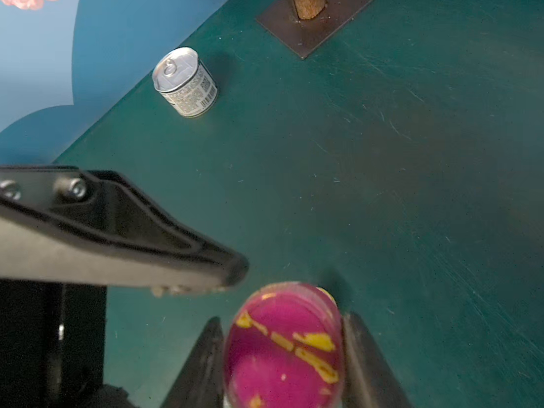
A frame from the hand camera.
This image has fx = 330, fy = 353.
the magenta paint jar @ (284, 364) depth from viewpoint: 90 millimetres
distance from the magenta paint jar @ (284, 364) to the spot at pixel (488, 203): 309 millimetres
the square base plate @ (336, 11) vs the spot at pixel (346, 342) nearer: the spot at pixel (346, 342)
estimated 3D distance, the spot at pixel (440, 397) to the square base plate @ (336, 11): 460 millimetres
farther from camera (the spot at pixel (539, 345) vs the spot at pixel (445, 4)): the spot at pixel (445, 4)
